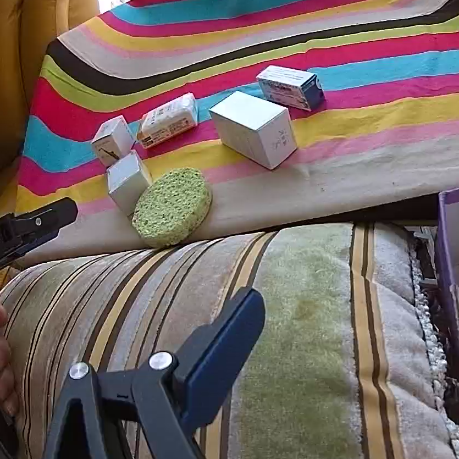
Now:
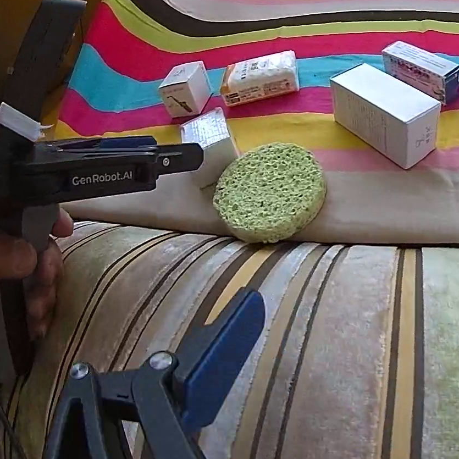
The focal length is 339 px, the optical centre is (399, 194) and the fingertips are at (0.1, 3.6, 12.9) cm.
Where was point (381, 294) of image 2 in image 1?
[229, 263]
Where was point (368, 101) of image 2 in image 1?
[233, 121]
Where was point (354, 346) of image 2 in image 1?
[201, 298]
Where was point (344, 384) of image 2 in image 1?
[189, 324]
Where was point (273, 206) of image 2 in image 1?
[171, 215]
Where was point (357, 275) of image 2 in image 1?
[218, 252]
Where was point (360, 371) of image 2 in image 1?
[200, 313]
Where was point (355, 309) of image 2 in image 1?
[208, 274]
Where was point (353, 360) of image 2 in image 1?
[198, 307]
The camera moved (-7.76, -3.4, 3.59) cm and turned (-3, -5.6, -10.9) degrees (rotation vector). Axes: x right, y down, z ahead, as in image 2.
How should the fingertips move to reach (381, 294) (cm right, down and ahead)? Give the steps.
Same point in image 1: (229, 263)
Lens distortion: too large to triangulate
Depth by eye ≈ 15.2 cm
Right of the camera ≈ -0.8 cm
Down from the camera ≈ 4.7 cm
Offset = (right, down, depth) - fingertips = (-0.8, 4.7, 15.2) - (0.1, 3.6, 12.9) = (-0.9, 1.1, 2.3) cm
Would the fingertips close on that exact spot? no
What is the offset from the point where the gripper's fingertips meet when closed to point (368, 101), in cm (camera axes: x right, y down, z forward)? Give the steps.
Same point in image 1: (233, 121)
Lens distortion: too large to triangulate
Depth by eye ≈ 22.5 cm
Right of the camera ≈ -2.2 cm
Down from the camera ≈ -6.3 cm
Offset = (right, down, depth) - fingertips = (-2.2, -6.3, 22.5) - (0.1, 3.6, 12.9) = (-2.3, -9.9, 9.6) cm
Would the fingertips close on that exact spot? no
